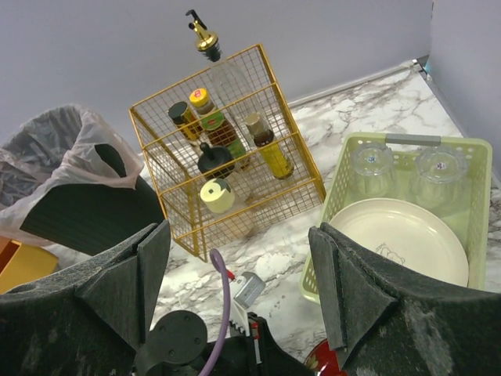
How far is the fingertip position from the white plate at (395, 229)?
41.5 cm
